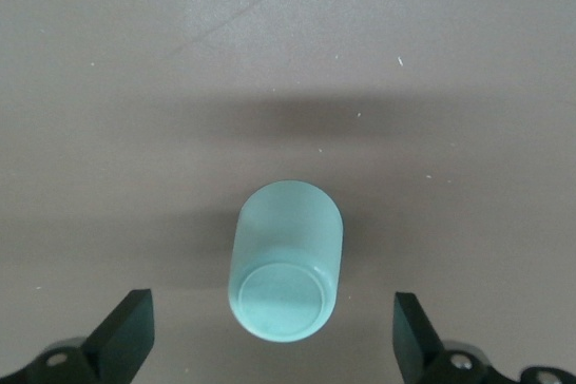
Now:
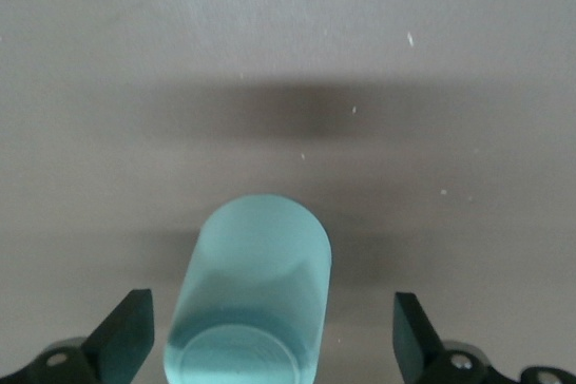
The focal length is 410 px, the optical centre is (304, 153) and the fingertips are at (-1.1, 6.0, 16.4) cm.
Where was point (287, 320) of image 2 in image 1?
[315, 261]
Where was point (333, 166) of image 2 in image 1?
[344, 158]
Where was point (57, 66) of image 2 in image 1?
[134, 84]
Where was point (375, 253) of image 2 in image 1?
[376, 225]
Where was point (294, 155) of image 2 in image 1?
[314, 150]
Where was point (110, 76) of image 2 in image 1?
[174, 91]
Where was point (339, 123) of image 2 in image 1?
[347, 126]
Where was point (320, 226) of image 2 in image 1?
[333, 204]
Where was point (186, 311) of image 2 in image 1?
[242, 259]
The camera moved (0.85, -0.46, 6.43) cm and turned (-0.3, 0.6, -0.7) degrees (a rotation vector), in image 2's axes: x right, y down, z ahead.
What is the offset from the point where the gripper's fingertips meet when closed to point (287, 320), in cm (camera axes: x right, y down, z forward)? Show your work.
Same point in image 1: (315, 261)
Lens distortion: small
Corrected for the turn = (315, 261) rotated by (0.3, -0.6, 0.7) degrees = (309, 259)
Parallax in y = 259 - 320 = -61 px
Pixels from centre = 259 - 153 = 106 px
Depth = (focal length * move down - pixels from centre * move ahead) / parallax = (410 * (-0.46) - 106 * 6.43) / (-61) = (-188.6 - 681.58) / (-61) = -870.18 / (-61) = 14.3 cm
Right of the camera = (x - centre x) * depth / focal length = (287 - 304) * 14.3 / 410 = -0.6 cm
Down from the camera = (y - centre y) * depth / focal length = (320 - 153) * 14.3 / 410 = 5.8 cm
Offset = (right, down, depth) - fingertips = (-0.6, 5.8, 14.3) - (-1.1, 6.0, 16.4) = (0.5, -0.2, -2.1) cm
Is that point where the fingertips would close? yes
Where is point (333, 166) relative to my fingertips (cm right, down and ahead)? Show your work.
Same point in image 1: (344, 158)
Lens distortion: small
Corrected for the turn = (344, 158) rotated by (0.3, -0.6, 0.7) degrees = (340, 156)
Parallax in y = 156 - 166 = -10 px
Pixels from centre = 156 - 153 = 3 px
Depth = (focal length * move down - pixels from centre * move ahead) / parallax = (410 * (-0.46) - 3 * 6.43) / (-10) = (-188.6 - 19.29) / (-10) = -207.89 / (-10) = 20.8 cm
Right of the camera = (x - centre x) * depth / focal length = (333 - 304) * 20.8 / 410 = 1.5 cm
Down from the camera = (y - centre y) * depth / focal length = (166 - 153) * 20.8 / 410 = 0.7 cm
Offset = (right, down, depth) - fingertips = (1.5, 0.7, 20.8) - (-1.1, 6.0, 16.4) = (2.6, -5.3, 4.4) cm
Is that point where the fingertips would close? no
